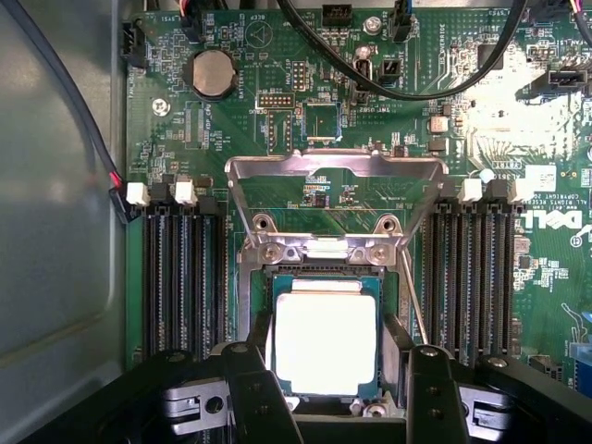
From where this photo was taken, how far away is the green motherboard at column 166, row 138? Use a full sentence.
The green motherboard at column 166, row 138 has a depth from the camera of 16.6 cm.

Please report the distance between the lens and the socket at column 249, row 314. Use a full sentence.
The socket at column 249, row 314 appears at a camera distance of 16.3 cm.

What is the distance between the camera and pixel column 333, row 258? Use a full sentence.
Relative to the camera, pixel column 333, row 258 sits at a depth of 15.7 cm.

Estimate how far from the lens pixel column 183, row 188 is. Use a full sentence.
From the lens, pixel column 183, row 188 is about 14.7 cm away.

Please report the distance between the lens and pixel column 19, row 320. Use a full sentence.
Measured from the camera, pixel column 19, row 320 is 11.0 cm away.

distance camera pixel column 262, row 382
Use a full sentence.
The image puts pixel column 262, row 382 at a depth of 9.0 cm.

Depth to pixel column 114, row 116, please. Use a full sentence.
Looking through the camera, pixel column 114, row 116 is about 16.1 cm away.

